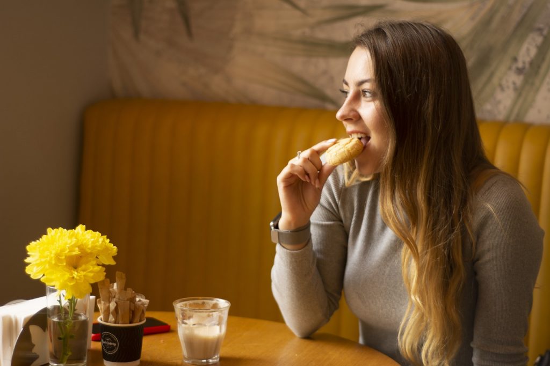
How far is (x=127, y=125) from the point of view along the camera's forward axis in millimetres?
2697

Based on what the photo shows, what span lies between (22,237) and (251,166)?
0.96m

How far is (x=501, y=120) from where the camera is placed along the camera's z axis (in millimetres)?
2299

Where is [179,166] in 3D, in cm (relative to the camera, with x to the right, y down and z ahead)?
(-38, -7, 261)

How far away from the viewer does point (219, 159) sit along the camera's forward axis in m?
2.54

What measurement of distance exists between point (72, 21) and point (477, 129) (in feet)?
6.10

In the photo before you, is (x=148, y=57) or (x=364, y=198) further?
(x=148, y=57)

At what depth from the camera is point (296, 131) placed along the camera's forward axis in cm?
240

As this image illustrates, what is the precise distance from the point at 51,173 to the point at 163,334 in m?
1.53

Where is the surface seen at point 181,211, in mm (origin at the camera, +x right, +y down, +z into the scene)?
(-376, 113, 2607)

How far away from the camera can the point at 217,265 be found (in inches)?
100

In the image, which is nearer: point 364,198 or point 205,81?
point 364,198

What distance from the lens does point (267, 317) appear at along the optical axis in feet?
8.11

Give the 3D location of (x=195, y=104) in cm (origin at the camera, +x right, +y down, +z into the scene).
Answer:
(-33, -33, 269)

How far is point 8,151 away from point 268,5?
1.17m

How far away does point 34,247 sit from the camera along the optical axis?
42.8 inches

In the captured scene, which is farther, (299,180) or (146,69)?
(146,69)

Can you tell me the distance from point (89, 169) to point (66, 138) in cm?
17

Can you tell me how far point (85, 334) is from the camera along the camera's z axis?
1.14m

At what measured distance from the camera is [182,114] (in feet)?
8.63

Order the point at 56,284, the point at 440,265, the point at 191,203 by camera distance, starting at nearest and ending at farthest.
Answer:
the point at 56,284
the point at 440,265
the point at 191,203

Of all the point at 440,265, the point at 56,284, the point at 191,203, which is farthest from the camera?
the point at 191,203

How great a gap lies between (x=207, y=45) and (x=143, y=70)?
0.34 meters
